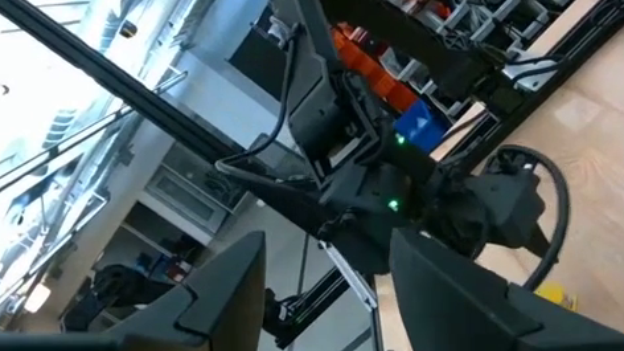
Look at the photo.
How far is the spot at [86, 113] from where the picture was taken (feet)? 15.2 ft
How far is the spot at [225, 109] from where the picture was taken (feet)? 16.8 ft
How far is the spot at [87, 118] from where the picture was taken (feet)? 15.3 ft
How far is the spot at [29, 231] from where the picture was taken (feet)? 15.5 ft
